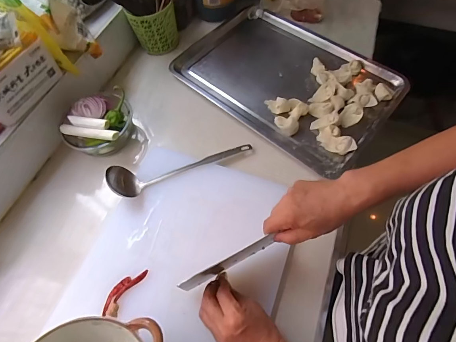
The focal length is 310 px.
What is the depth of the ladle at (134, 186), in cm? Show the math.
Edge pixels: (105, 173), (252, 149)
Physical span ≈ 28.9 cm
Apparent span = √((252 - 105)² + (173 - 149)²) = 149 px
Distance = focal length × physical span / apparent span = 310 × 28.9 / 149 = 60.1 cm
